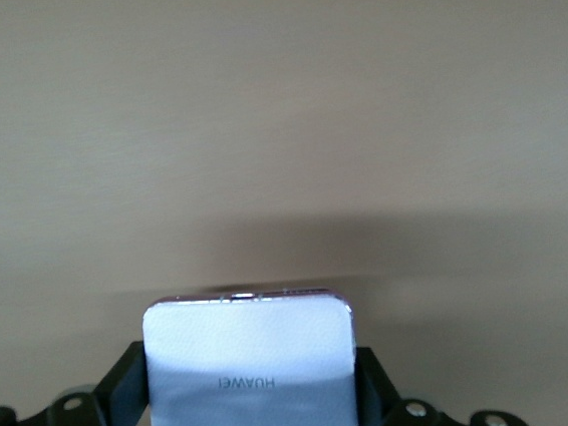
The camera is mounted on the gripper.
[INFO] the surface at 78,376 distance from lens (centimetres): 18.6
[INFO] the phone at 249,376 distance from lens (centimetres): 13.6
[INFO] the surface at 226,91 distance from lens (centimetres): 18.2
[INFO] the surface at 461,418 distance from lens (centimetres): 19.2
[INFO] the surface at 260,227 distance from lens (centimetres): 18.5
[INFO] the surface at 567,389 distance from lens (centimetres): 19.4
